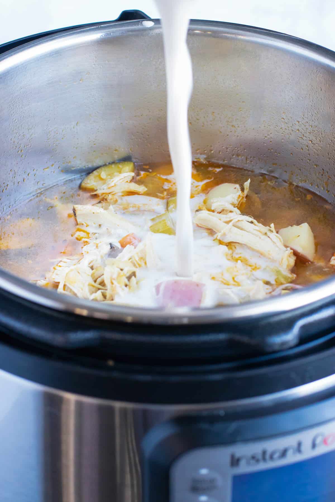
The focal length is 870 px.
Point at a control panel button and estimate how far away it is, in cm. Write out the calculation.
Position in the image: (205, 481)
Endpoints: (190, 486), (220, 476)
Apparent span = √((220 − 190)² + (486 − 476)²) = 32 px
True span ≈ 1.6 cm
Depth = focal length × true span / apparent span = 870 × 1.6 / 32 = 43.5 cm
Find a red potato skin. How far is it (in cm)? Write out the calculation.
Position in the image: (179, 293)
Endpoints: (156, 294), (203, 292)
Apparent span = √((203 − 156)² + (294 − 292)²) = 47 px
True span ≈ 3.0 cm
Depth = focal length × true span / apparent span = 870 × 3.0 / 47 = 55.5 cm
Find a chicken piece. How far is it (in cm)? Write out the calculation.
Position in the image: (247, 235)
Endpoints: (197, 213), (294, 258)
Apparent span = √((294 − 197)² + (258 − 213)²) = 107 px
True span ≈ 7.9 cm
Depth = focal length × true span / apparent span = 870 × 7.9 / 107 = 64.2 cm
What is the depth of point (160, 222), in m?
0.66
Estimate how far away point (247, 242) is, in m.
0.63
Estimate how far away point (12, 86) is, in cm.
64.8
